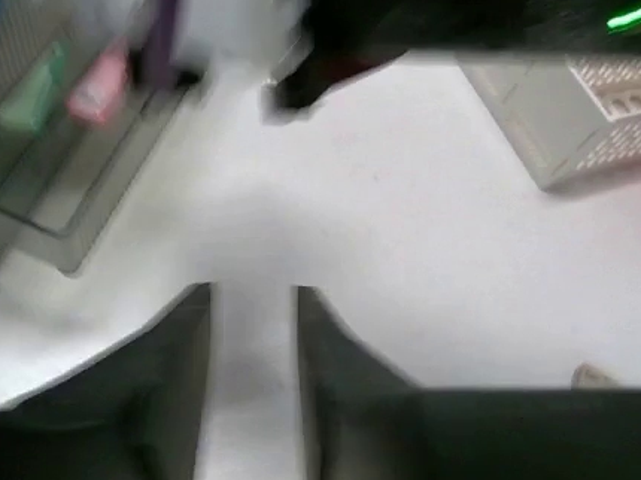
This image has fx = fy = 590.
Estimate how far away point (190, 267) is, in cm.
40.2
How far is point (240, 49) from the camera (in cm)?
19.2
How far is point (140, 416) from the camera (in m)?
0.075
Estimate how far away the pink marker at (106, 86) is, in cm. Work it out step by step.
Actual span: about 2.7 cm
Edges: (88, 72), (122, 99)
Span in the image = sqrt((122 - 88)^2 + (99 - 72)^2) = 43 px
Depth = focal length * actual span / span in the image = 590 * 2.7 / 43 = 37.0 cm
